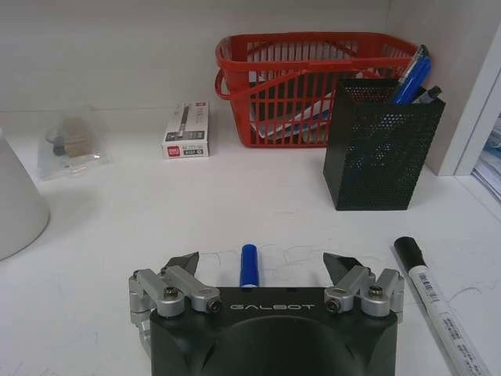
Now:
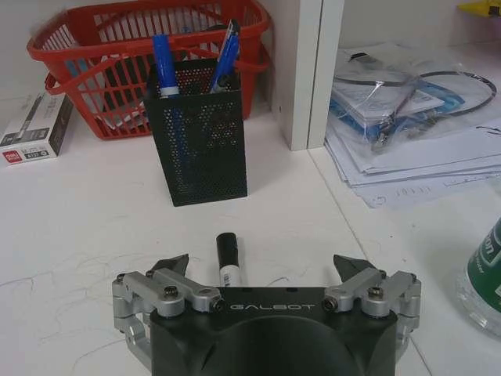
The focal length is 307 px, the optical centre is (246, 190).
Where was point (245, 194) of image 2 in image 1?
[405, 208]
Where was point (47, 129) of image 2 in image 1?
[202, 132]
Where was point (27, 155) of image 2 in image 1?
[185, 151]
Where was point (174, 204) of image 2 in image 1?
[337, 208]
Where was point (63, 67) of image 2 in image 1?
[244, 77]
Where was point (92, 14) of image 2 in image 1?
[247, 41]
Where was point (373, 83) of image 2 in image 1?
out of view
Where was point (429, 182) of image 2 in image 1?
out of view
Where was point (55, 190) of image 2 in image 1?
[216, 183]
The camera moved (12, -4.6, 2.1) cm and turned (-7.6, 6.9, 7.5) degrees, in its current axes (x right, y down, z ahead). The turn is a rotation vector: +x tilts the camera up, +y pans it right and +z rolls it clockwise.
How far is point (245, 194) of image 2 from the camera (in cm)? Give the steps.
In image 1: (405, 208)
Lens distortion: small
Corrected for the turn = (405, 208) rotated by (7.6, -6.9, -7.5) degrees = (360, 150)
Disparity in x = 360 − 245 = 115 px
Pixels from centre = 360 − 246 = 114 px
Depth = (focal length × move right − pixels from centre × move ahead) / disparity = (307 × 12 − 114 × 2.1) / 115 = (3684 − 239.4) / 115 = 3444.6 / 115 = 30.0 cm
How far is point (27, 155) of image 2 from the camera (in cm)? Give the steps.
In image 1: (185, 151)
Lens distortion: small
Corrected for the turn = (185, 151) rotated by (7.6, -6.9, -7.5) degrees = (136, 118)
Disparity in x = 136 − 27 = 109 px
Pixels from centre = 136 − 246 = -110 px
Depth = (focal length × move right − pixels from centre × move ahead) / disparity = (307 × 12 − (-110) × 2.1) / 109 = (3684 − (-231)) / 109 = 3915 / 109 = 35.9 cm
